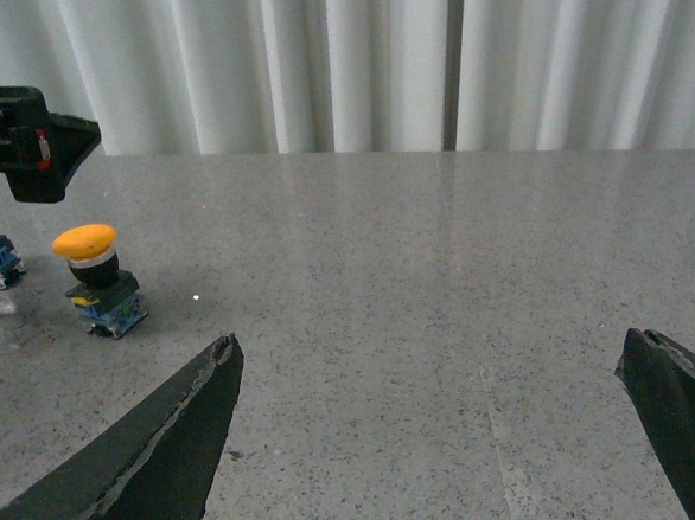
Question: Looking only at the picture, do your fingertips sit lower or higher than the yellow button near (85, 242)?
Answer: Lower

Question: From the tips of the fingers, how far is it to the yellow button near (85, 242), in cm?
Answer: Around 29.5 centimetres

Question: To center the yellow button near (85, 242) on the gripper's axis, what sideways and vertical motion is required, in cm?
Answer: 20.4 centimetres to the left, 8.7 centimetres down

